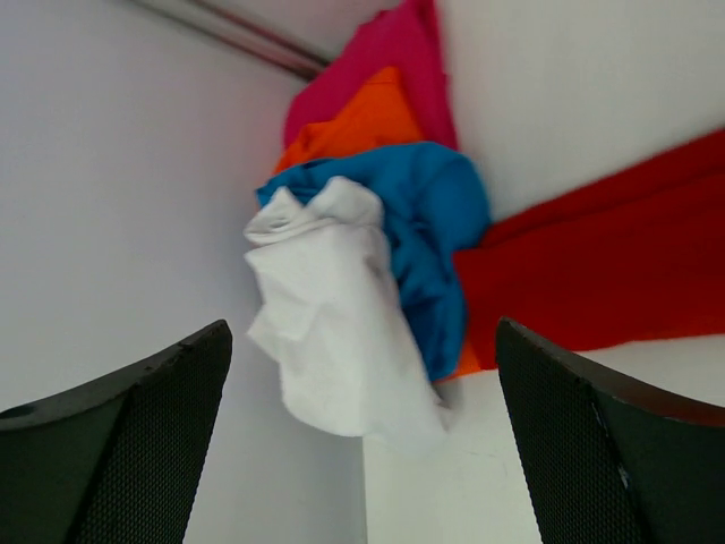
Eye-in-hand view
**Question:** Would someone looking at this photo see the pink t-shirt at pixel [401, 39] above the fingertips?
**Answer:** yes

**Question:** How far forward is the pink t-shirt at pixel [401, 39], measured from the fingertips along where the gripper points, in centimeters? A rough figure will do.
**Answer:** 29 cm

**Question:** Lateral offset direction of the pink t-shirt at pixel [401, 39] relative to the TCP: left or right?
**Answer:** right

